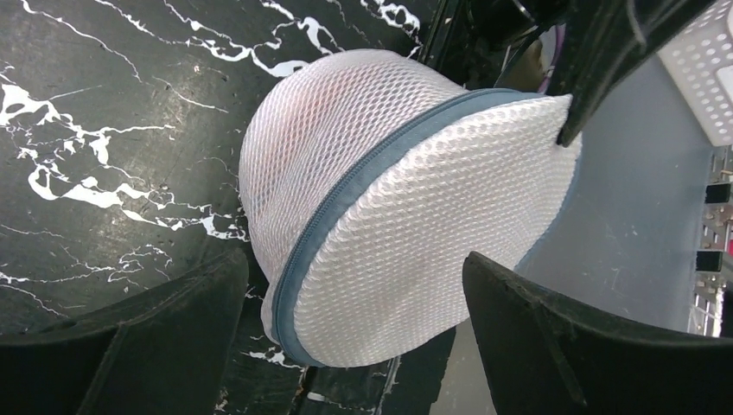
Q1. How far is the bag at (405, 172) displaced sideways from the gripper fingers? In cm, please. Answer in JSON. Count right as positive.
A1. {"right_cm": 1.7}

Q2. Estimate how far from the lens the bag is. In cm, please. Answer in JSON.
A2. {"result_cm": 12.0}

